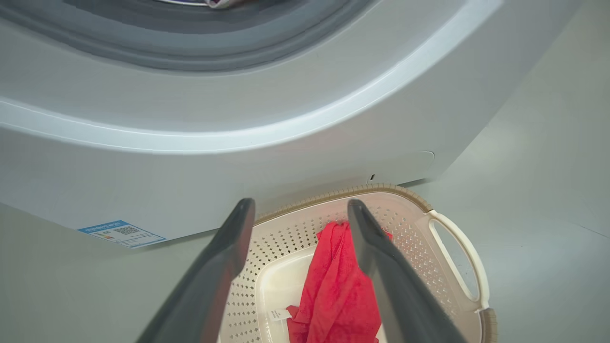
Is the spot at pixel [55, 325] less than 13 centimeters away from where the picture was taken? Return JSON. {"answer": false}
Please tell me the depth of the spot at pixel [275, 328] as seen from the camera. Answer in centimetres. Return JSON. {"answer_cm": 32.6}
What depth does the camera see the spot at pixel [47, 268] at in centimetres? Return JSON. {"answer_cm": 31.2}
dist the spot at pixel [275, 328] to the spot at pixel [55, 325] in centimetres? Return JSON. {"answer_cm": 29.2}
